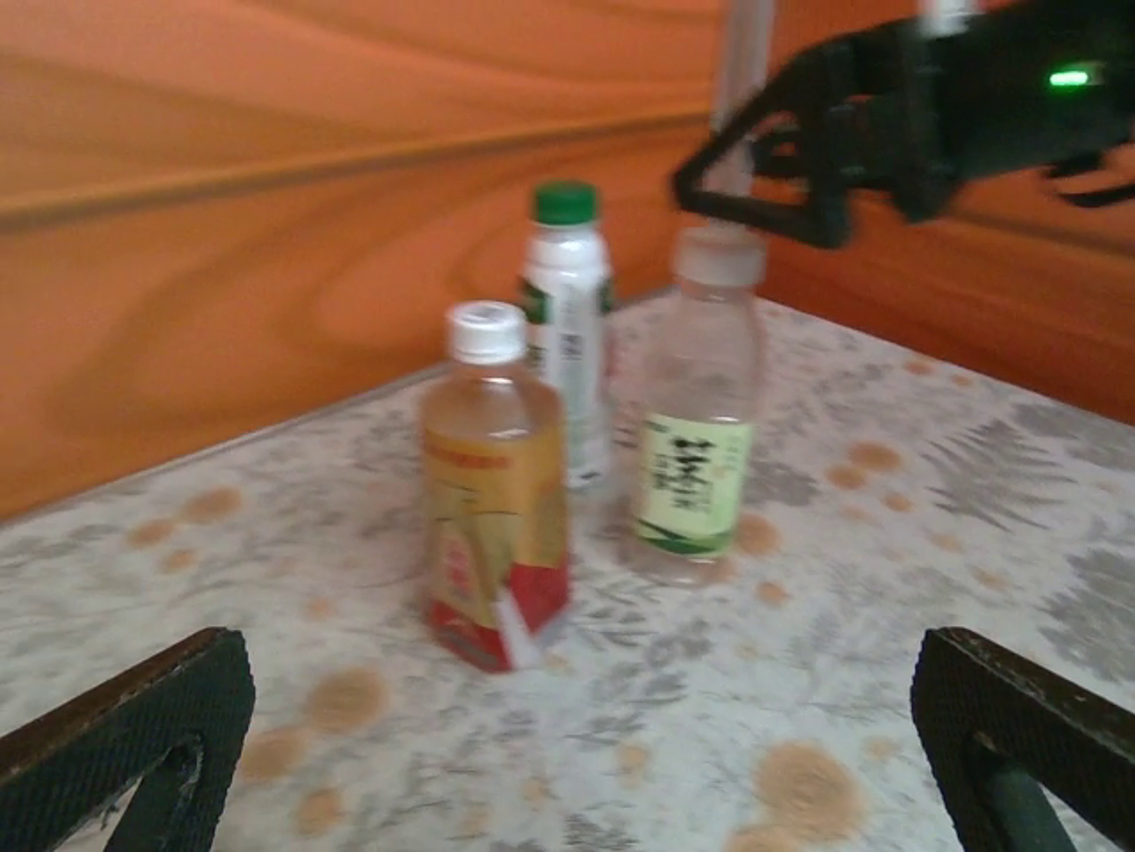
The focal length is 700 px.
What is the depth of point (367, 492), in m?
0.484
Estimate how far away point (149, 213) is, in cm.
47.8
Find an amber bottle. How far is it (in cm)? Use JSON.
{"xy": [497, 515], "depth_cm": 30.2}
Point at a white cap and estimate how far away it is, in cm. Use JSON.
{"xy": [485, 329], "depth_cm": 27.8}
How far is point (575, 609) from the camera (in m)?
0.393
